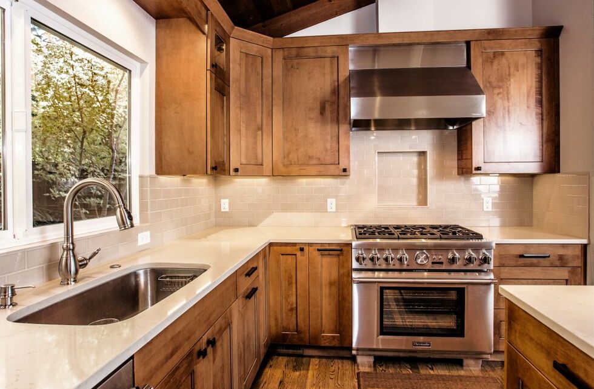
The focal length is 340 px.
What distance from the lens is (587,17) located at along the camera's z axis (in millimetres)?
2322

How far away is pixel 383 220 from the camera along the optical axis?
3.08 m

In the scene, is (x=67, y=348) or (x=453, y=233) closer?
(x=67, y=348)

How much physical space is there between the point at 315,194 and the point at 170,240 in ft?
4.39

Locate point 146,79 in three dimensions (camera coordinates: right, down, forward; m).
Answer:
(-0.95, -0.73, 2.15)

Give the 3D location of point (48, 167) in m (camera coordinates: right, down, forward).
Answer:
(-1.11, -0.12, 1.52)

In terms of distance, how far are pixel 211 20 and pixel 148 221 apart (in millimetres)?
1364

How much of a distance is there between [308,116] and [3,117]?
192 cm

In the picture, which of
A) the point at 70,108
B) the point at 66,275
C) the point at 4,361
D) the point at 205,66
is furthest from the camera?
the point at 205,66

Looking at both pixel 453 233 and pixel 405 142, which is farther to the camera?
pixel 405 142

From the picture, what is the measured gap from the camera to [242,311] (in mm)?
1864

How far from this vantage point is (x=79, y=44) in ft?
5.53

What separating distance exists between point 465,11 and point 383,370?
3021 millimetres

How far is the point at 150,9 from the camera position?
2.08 m

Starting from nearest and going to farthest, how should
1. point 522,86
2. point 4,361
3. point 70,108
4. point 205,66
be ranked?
1. point 4,361
2. point 70,108
3. point 205,66
4. point 522,86

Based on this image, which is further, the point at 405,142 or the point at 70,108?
the point at 405,142

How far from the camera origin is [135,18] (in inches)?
78.6

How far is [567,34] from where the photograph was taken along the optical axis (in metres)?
2.53

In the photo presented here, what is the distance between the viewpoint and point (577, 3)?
7.91ft

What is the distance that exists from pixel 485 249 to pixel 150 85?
2.51 m

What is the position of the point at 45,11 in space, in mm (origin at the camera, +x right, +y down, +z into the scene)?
(-1095, -797, 1479)

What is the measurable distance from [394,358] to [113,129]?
2482 mm

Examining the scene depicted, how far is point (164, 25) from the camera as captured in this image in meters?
2.21
